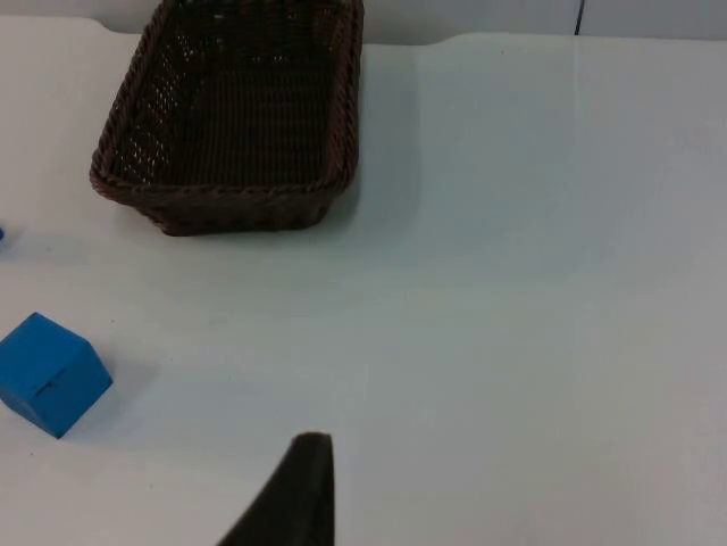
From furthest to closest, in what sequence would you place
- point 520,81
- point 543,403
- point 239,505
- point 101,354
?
point 520,81 > point 101,354 > point 543,403 > point 239,505

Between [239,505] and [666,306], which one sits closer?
[239,505]

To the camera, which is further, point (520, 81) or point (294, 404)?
point (520, 81)

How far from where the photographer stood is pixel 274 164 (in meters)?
0.608

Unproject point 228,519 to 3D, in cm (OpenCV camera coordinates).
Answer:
(-7.8, 13.2, 40.6)

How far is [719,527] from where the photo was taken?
15.30 inches

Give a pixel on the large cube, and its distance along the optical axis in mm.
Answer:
(51, 374), 419 mm

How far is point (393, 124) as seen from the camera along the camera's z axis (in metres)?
0.641

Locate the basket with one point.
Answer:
(233, 108)

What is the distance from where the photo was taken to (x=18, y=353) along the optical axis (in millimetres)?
424

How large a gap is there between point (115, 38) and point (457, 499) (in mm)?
628

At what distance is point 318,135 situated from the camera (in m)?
0.631

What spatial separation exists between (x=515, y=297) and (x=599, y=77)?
29.4 centimetres

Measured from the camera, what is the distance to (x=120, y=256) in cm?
54.9

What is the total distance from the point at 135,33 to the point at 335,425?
1.897 ft

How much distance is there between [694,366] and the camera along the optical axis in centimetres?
45.7

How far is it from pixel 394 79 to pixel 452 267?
25.7 centimetres

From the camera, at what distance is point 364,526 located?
39.9 centimetres

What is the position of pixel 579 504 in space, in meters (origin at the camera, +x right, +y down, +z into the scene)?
(0.125, 0.121, 0.401)
